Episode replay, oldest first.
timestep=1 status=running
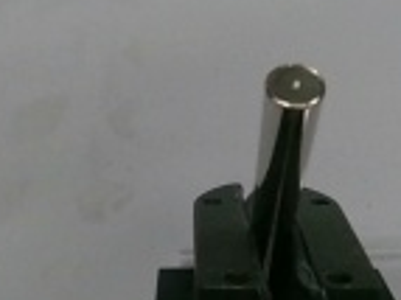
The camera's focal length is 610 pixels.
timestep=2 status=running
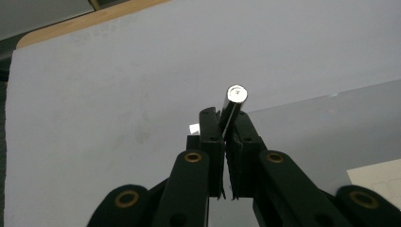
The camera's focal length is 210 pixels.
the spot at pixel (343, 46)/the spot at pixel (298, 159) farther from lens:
the spot at pixel (343, 46)
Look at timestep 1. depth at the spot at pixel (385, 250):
13 cm
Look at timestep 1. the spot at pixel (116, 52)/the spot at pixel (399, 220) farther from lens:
the spot at pixel (116, 52)
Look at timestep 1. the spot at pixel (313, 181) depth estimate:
14 cm
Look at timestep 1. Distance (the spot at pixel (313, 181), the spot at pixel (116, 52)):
6 cm
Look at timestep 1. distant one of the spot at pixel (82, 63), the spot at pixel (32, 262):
the spot at pixel (82, 63)
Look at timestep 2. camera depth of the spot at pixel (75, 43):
26 cm
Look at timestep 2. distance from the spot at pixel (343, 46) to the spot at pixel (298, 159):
15 cm
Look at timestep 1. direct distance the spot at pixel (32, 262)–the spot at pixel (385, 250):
8 cm
